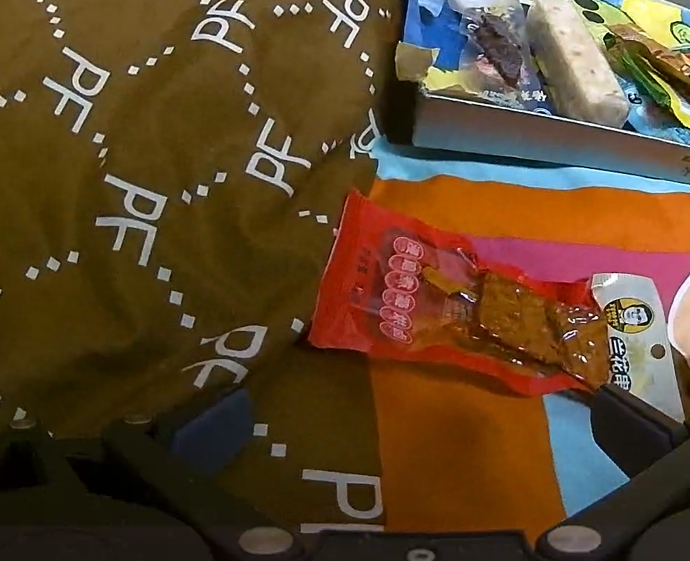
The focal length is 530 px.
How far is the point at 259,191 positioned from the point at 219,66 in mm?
58

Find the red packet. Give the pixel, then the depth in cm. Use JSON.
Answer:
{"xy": [451, 298], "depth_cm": 20.7}

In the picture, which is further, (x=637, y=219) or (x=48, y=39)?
(x=637, y=219)

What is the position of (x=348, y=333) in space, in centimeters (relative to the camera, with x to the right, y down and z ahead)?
(0.1, 1.8, 18.0)

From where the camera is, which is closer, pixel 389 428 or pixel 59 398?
pixel 59 398

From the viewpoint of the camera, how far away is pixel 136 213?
0.580ft

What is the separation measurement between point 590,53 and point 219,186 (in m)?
0.229

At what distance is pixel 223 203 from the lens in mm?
195

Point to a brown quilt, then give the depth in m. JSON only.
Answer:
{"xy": [64, 94], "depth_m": 0.188}

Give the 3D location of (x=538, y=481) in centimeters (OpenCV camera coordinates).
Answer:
(6.9, 7.5, 17.3)

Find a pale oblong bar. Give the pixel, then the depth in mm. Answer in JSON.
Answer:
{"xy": [574, 59], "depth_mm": 266}

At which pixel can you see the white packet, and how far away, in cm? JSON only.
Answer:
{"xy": [637, 333], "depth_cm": 21.4}

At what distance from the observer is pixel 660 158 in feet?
0.809

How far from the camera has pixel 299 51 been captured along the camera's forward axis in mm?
228

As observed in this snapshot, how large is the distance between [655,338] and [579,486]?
0.085 m

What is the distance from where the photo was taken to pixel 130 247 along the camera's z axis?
170 mm

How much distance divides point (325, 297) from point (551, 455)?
0.104 meters

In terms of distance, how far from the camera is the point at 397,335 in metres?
0.190

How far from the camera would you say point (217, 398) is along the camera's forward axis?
0.130m

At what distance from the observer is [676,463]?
0.071m

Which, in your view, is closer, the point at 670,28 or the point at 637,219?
the point at 637,219
